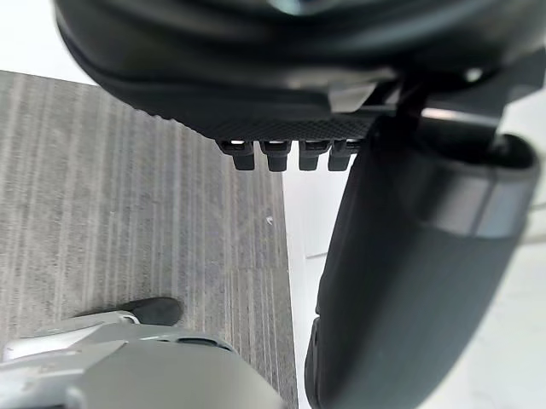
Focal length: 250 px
Operator: Not the pixel distance, the real one: how far is the point at (93, 158) from the floor near (129, 214), in inches?
Robot: That's roughly 5.7 inches.
Operator: Looking at this photo, what's the depth of the point at (31, 144), in inches?
Robot: 20.3 inches.
Operator: Report the point-to-point distance between the point at (510, 278) and the point at (246, 308). (in inches)
Robot: Somewhere around 20.2 inches.
Operator: The point at (93, 158) or the point at (488, 354): which one is farther away from the camera?
Robot: Probably the point at (93, 158).
Operator: How far does the camera sit from the floor near (129, 214), in inches?
Robot: Depth: 22.1 inches.
Operator: How far back from the lens is the point at (510, 278), in inches?
Robot: The camera is 9.4 inches from the point at (510, 278).
Operator: How far is the point at (246, 308) from me, looking through this camera, in inches?
Robot: It's about 24.3 inches away.
